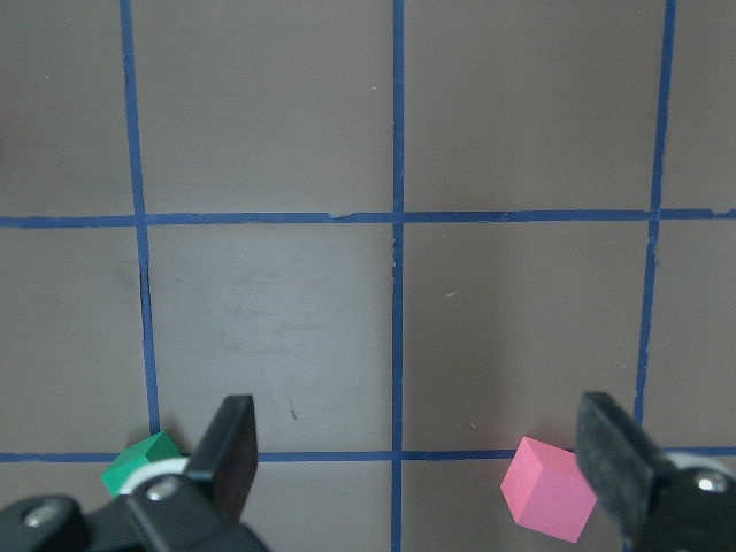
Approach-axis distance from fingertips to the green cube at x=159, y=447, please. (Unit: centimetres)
30.9cm.
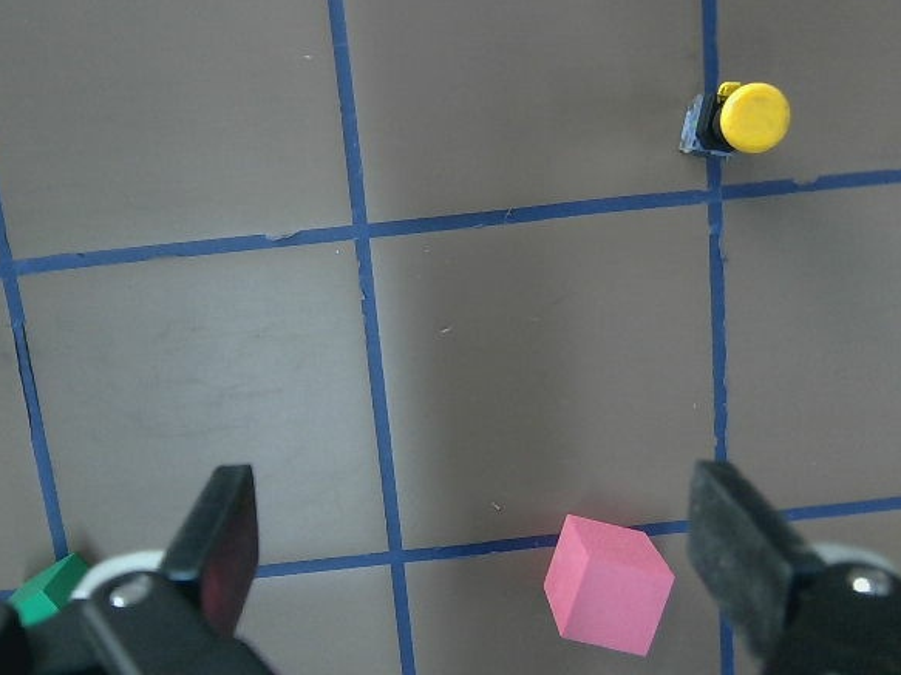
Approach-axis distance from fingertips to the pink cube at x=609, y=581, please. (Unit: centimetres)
26.6cm.
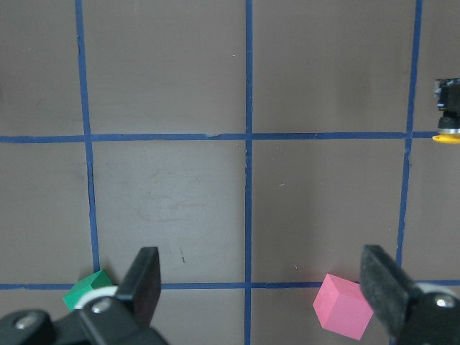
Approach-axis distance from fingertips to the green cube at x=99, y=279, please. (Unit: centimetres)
30.9cm.
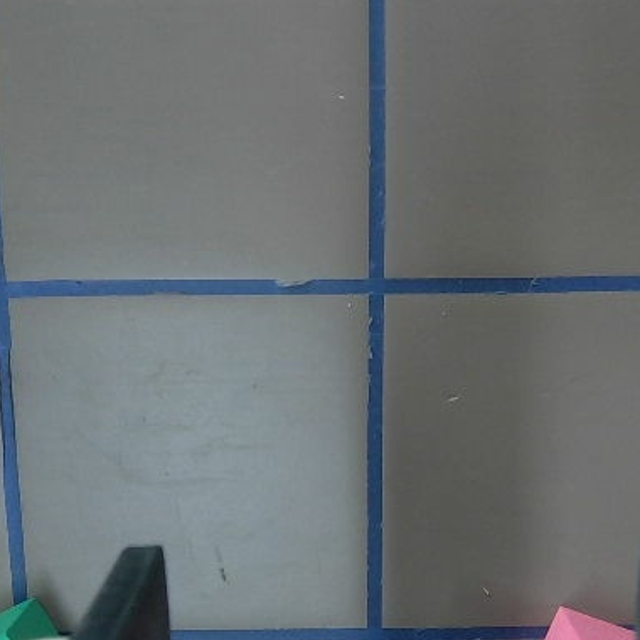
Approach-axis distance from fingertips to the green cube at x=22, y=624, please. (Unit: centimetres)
30.5cm.
